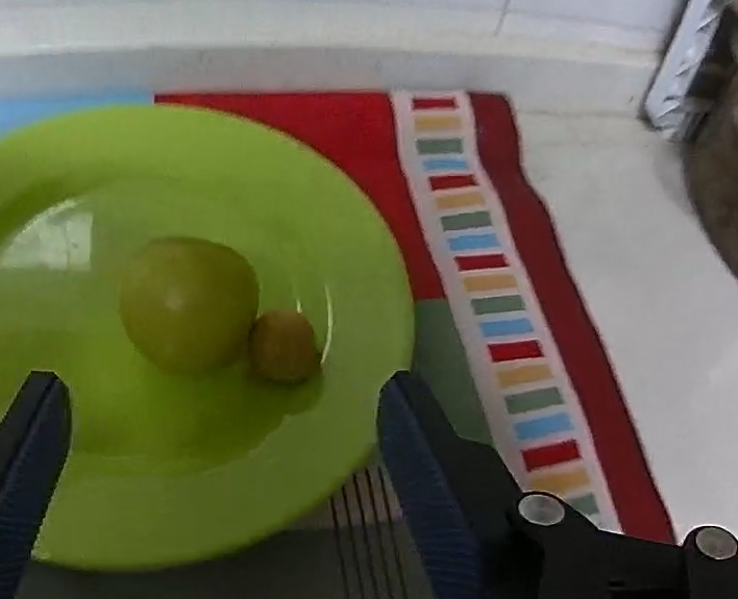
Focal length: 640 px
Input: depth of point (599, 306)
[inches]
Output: 12.0 inches.
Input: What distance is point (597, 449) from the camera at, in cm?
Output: 25.4 centimeters.
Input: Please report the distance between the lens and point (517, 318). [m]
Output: 0.288 meters.
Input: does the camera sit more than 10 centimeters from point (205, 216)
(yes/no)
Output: Yes.
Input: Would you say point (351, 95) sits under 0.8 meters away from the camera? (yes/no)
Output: Yes.
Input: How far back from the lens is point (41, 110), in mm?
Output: 291 millimeters.
